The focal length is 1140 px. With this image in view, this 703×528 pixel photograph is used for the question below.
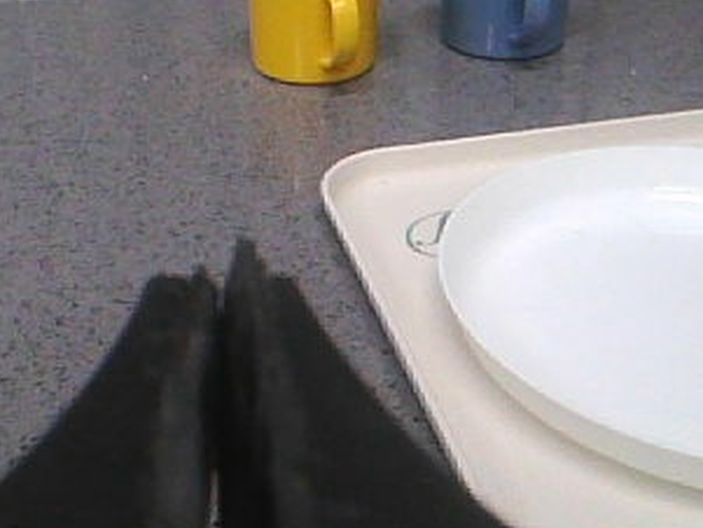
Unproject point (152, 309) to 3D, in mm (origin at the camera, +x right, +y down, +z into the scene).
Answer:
(-18, 4, 107)

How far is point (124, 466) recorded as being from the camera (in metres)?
0.078

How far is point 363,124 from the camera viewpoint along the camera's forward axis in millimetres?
547

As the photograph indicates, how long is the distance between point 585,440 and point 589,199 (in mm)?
143

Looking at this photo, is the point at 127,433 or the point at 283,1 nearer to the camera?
the point at 127,433

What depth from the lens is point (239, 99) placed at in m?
0.572

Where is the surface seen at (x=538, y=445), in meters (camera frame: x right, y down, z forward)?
(0.055, 0.052, 0.362)

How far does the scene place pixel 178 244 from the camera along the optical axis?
1.489 ft

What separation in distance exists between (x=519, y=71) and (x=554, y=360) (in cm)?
24.6

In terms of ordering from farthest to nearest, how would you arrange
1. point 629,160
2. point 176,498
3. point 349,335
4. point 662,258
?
point 629,160 → point 662,258 → point 349,335 → point 176,498

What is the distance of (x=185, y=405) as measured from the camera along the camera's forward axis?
8.9 centimetres

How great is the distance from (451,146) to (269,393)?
0.422 m

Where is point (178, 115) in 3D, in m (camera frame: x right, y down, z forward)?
(-0.085, -0.072, 0.556)

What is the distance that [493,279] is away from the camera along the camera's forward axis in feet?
1.413

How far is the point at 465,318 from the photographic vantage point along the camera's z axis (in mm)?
385

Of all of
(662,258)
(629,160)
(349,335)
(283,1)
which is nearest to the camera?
(349,335)

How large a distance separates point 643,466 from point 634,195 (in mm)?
157

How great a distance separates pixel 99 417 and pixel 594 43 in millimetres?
585

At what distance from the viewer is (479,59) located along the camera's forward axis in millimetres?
616

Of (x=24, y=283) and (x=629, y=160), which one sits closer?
(x=24, y=283)

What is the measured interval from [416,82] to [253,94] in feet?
0.278

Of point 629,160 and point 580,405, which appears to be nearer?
point 580,405

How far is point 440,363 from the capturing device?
392mm
